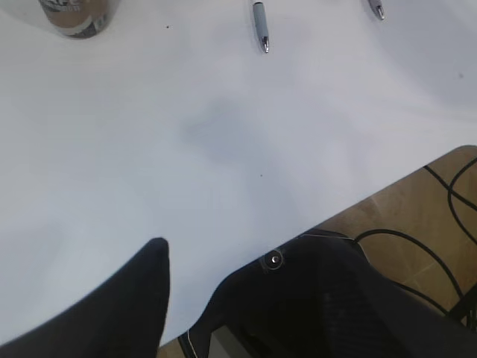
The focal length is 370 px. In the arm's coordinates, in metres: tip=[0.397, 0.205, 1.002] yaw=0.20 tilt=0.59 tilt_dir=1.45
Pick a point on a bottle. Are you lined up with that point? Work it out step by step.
Bottle: pixel (78, 19)
Going straight down, the gripper lands at: (191, 246)
Error right in the picture: about -0.105 m
Error up in the picture: about 0.195 m
Picture right, in the arm's axes = (cos(yaw), sin(yaw)) = (cos(0.20), sin(0.20)) = (0.980, 0.199)
Picture up, in the arm's axes = (-sin(yaw), cos(yaw)) = (-0.199, 0.980)
Move = error right * picture right + error up * picture up = -0.105 * (0.980, 0.199) + 0.195 * (-0.199, 0.980) = (-0.142, 0.170) m
Target = tip + move = (0.397, 0.205) + (-0.142, 0.170) = (0.255, 0.375) m
Length of the move = sqrt((-0.142)^2 + 0.170^2) = 0.222 m
Lined up (within 0.02 m)? 0.222 >= 0.02, so no
